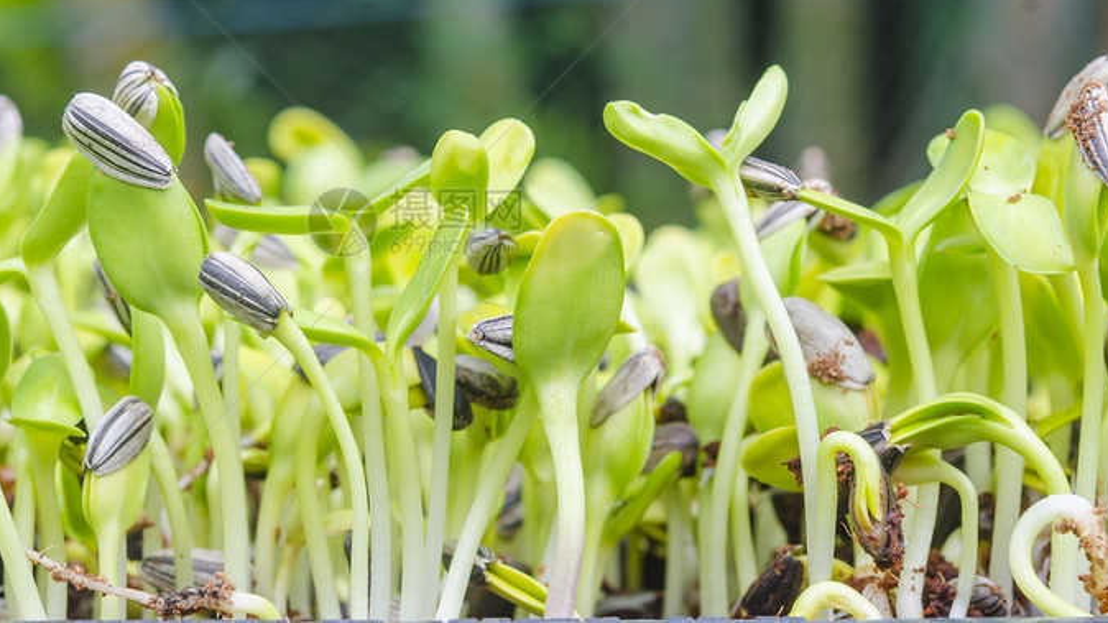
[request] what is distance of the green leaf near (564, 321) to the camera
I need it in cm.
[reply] 15.9
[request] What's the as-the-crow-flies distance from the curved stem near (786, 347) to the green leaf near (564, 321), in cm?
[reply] 2.3
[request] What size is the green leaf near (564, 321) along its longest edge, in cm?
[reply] 2.0
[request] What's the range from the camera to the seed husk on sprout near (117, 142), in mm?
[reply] 157
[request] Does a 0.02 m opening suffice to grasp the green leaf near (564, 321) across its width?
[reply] Yes.
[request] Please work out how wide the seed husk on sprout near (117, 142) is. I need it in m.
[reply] 0.006
